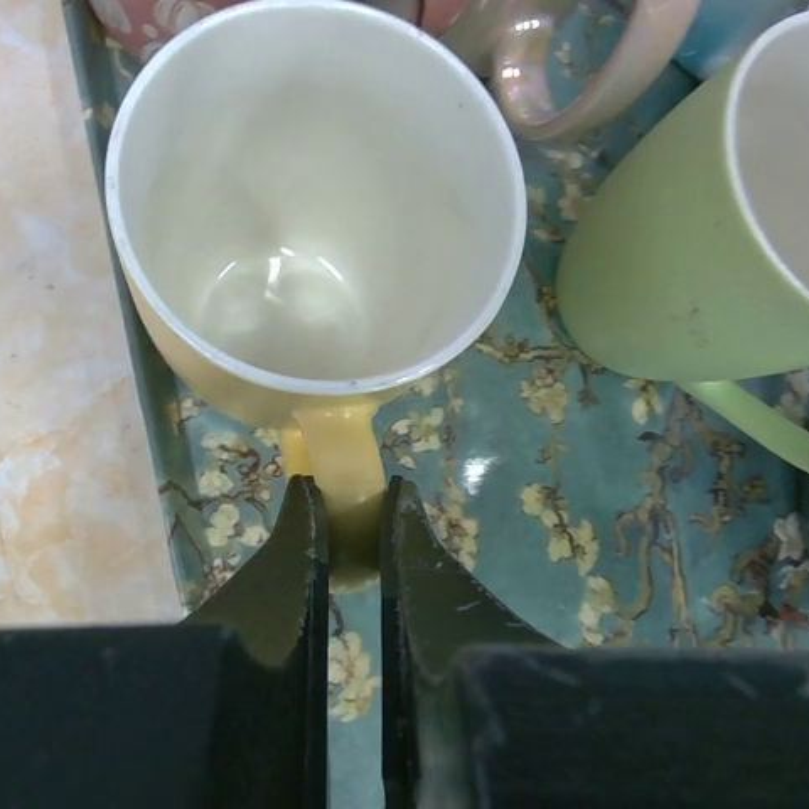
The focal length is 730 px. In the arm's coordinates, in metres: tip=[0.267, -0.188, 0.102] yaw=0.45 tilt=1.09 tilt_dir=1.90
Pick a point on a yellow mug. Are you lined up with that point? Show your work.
Yellow mug: pixel (316, 198)
Where the gripper would land if lowered vertically: (360, 499)
Offset right in the image: about -0.006 m
Offset up in the image: about 0.080 m
Image right, in the arm's axes = (cos(yaw), sin(yaw)) = (cos(0.45), sin(0.45)) = (0.900, 0.435)
Image up, in the arm's axes = (-sin(yaw), cos(yaw)) = (-0.435, 0.900)
Move = offset right * image right + offset up * image up = -0.006 * (0.900, 0.435) + 0.080 * (-0.435, 0.900) = (-0.040, 0.069) m
Goal = tip + move = (0.267, -0.188) + (-0.040, 0.069) = (0.227, -0.119) m
Length of the move = sqrt((-0.040)^2 + 0.069^2) = 0.080 m
Lined up (within 0.02 m)? 0.080 >= 0.02, so no
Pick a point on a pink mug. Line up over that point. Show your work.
Pink mug: pixel (494, 32)
Where the gripper would land if lowered vertically: (360, 499)
Offset right in the image: about 0.053 m
Offset up in the image: about 0.154 m
Image right, in the arm's axes = (cos(yaw), sin(yaw)) = (cos(0.45), sin(0.45)) = (0.900, 0.435)
Image up, in the arm's axes = (-sin(yaw), cos(yaw)) = (-0.435, 0.900)
Move = offset right * image right + offset up * image up = 0.053 * (0.900, 0.435) + 0.154 * (-0.435, 0.900) = (-0.019, 0.162) m
Goal = tip + move = (0.267, -0.188) + (-0.019, 0.162) = (0.248, -0.026) m
Length of the move = sqrt((-0.019)^2 + 0.162^2) = 0.163 m
Lined up already (within 0.02 m)? 0.163 >= 0.02, so no
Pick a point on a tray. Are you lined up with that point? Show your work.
Tray: pixel (609, 504)
Where the gripper would land if lowered vertically: (360, 499)
Offset right in the image: about 0.108 m
Offset up in the image: about 0.007 m
Image right, in the arm's axes = (cos(yaw), sin(yaw)) = (cos(0.45), sin(0.45)) = (0.900, 0.435)
Image up, in the arm's axes = (-sin(yaw), cos(yaw)) = (-0.435, 0.900)
Move = offset right * image right + offset up * image up = 0.108 * (0.900, 0.435) + 0.007 * (-0.435, 0.900) = (0.094, 0.053) m
Goal = tip + move = (0.267, -0.188) + (0.094, 0.053) = (0.361, -0.135) m
Length of the move = sqrt(0.094^2 + 0.053^2) = 0.108 m
Lined up (within 0.02 m)? 0.108 >= 0.02, so no
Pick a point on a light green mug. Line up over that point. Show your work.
Light green mug: pixel (792, 236)
Where the gripper would land if lowered vertically: (360, 499)
Offset right in the image: about 0.148 m
Offset up in the image: about 0.088 m
Image right, in the arm's axes = (cos(yaw), sin(yaw)) = (cos(0.45), sin(0.45)) = (0.900, 0.435)
Image up, in the arm's axes = (-sin(yaw), cos(yaw)) = (-0.435, 0.900)
Move = offset right * image right + offset up * image up = 0.148 * (0.900, 0.435) + 0.088 * (-0.435, 0.900) = (0.095, 0.144) m
Goal = tip + move = (0.267, -0.188) + (0.095, 0.144) = (0.362, -0.044) m
Length of the move = sqrt(0.095^2 + 0.144^2) = 0.173 m
Lined up already (within 0.02 m)? 0.173 >= 0.02, so no
